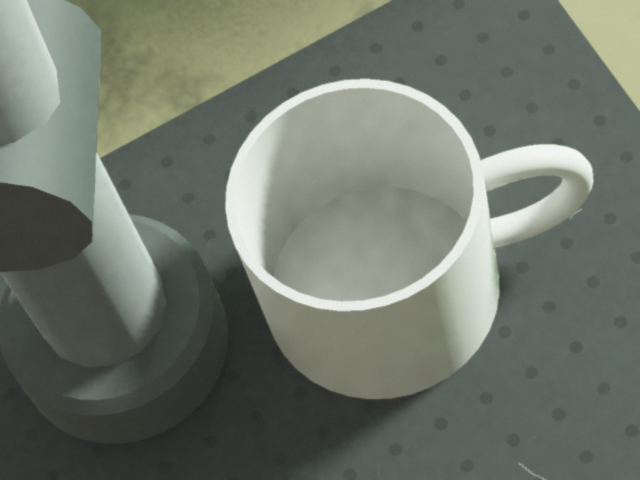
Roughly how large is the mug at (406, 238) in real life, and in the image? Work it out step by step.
True span ≈ 10.5 cm
Edges: (254, 129), (496, 303)
Span in the image = √((496 - 254)² + (303 - 129)²) = 298 px
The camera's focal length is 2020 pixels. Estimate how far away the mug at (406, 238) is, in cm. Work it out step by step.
Distance from the camera = focal length · true span / span in the image = 2020 · 10.5 / 298 = 71.2 cm
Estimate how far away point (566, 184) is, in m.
0.67
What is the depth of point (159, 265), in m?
0.69
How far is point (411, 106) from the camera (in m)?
0.66
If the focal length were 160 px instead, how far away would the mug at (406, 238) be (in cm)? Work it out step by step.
Distance from the camera = focal length · true span / span in the image = 160 · 10.5 / 298 = 5.6 cm
